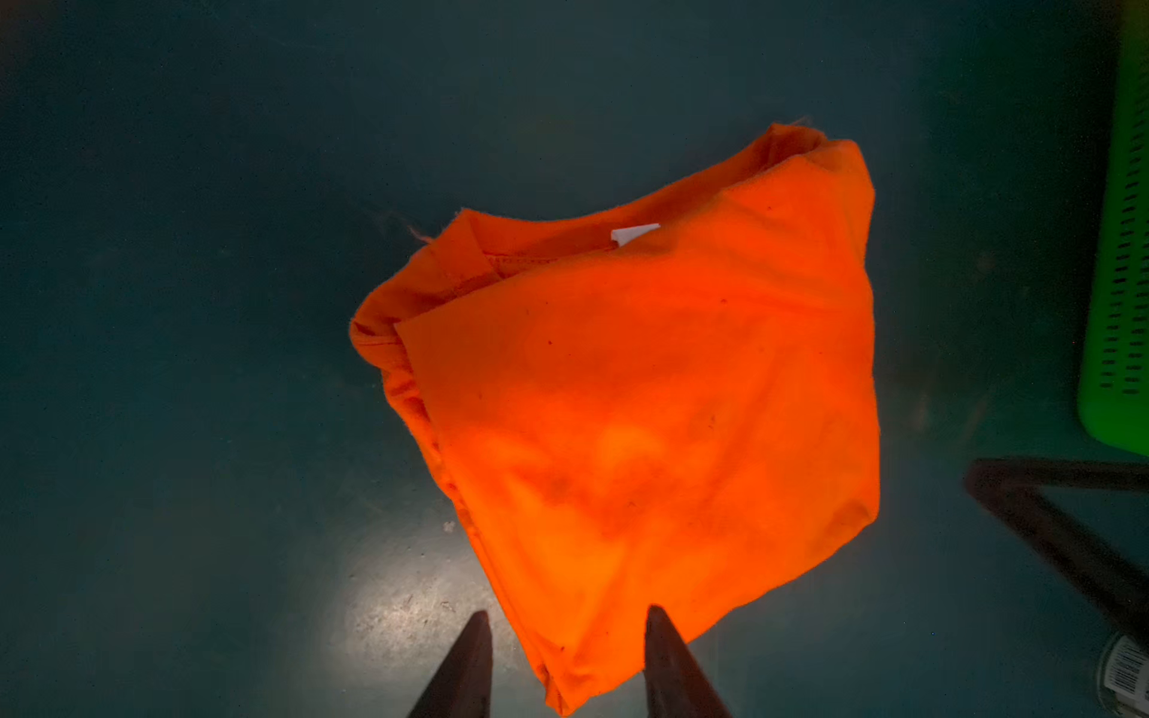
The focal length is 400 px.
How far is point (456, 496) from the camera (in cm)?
18.1
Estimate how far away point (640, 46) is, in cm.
20.5
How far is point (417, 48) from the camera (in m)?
0.183
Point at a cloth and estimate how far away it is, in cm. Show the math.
Location: (632, 397)
Opposite edges: (589, 216), (786, 581)
Size in the image = sqrt((786 - 589)^2 + (581 - 216)^2) = 415 px
Real size: about 19.8 cm
Distance from the camera = focal length * real size / size in the image = 400 * 19.8 / 415 = 19.1 cm
